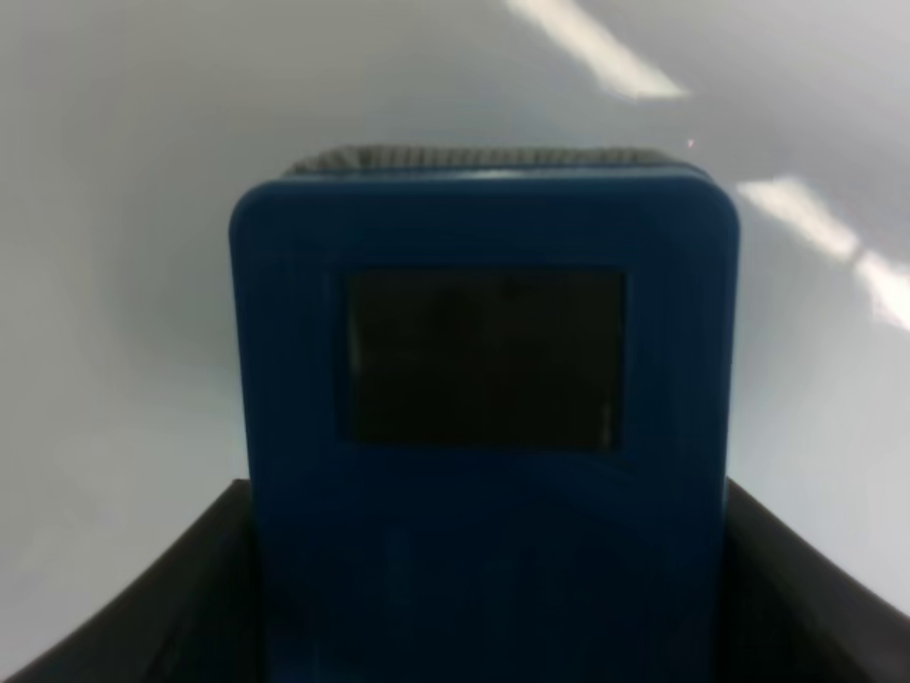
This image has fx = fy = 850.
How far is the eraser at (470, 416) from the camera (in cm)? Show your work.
Actual size ≈ 5.7 cm
Endpoints: (246, 416), (727, 416)
Size in pixels = 727 - 246 = 481 px
Distance from the camera = focal length × actual size / size in pixels = 850 × 5.7 / 481 = 10.1 cm
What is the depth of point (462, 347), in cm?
10.1
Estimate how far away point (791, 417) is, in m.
0.169
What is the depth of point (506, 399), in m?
0.102
